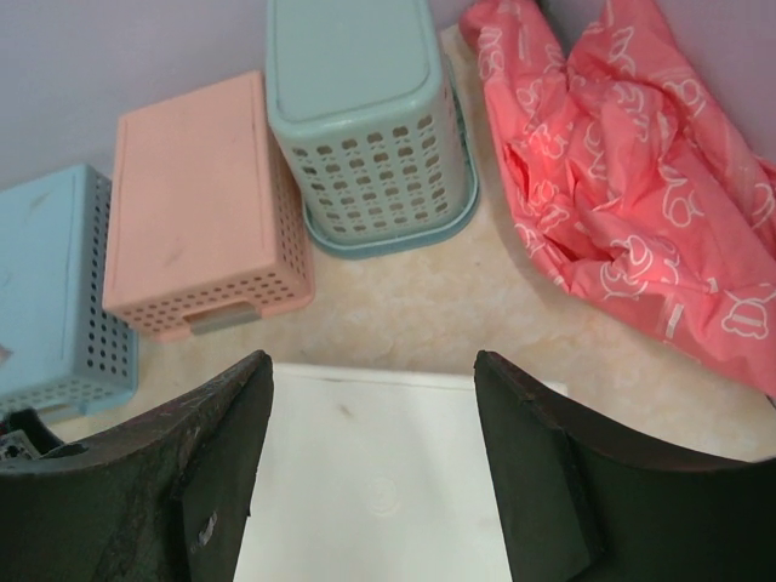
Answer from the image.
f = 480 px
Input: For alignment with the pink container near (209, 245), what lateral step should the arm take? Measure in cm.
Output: 17.4 cm left
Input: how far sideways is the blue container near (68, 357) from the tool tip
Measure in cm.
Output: 30.8 cm left
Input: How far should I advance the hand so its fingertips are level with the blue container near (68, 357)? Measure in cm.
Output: 16.9 cm
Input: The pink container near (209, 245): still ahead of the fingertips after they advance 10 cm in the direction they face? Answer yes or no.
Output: yes
